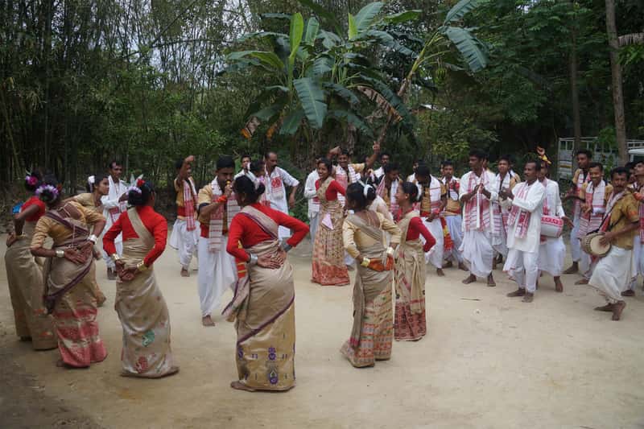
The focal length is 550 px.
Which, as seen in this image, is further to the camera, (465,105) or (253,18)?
(465,105)

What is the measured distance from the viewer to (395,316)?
5609mm

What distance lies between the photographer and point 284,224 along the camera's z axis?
440cm

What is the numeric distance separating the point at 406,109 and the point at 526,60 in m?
5.20

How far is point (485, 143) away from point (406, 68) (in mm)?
3837

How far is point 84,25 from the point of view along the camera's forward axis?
10.5 meters

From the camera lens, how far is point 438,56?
11609mm

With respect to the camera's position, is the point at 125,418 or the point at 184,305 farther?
the point at 184,305

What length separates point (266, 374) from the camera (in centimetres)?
431

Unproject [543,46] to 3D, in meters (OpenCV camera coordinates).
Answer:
(5.51, -4.18, 13.64)

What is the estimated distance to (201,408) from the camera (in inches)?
160

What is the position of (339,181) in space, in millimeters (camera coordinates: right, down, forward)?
(268, -510, 8492)

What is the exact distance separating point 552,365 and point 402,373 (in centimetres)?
138

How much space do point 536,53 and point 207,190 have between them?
11056 mm

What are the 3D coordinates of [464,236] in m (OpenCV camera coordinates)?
(2.11, 0.32, 8.15)

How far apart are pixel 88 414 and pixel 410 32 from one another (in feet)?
38.7

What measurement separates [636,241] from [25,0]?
10.7m

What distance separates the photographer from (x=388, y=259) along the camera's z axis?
15.8 ft

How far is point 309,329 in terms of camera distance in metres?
5.92

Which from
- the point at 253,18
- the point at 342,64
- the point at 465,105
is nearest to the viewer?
the point at 342,64

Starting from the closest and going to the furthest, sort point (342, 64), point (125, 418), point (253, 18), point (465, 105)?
point (125, 418) → point (342, 64) → point (253, 18) → point (465, 105)

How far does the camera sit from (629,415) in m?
3.96

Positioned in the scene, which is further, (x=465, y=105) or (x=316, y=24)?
(x=465, y=105)
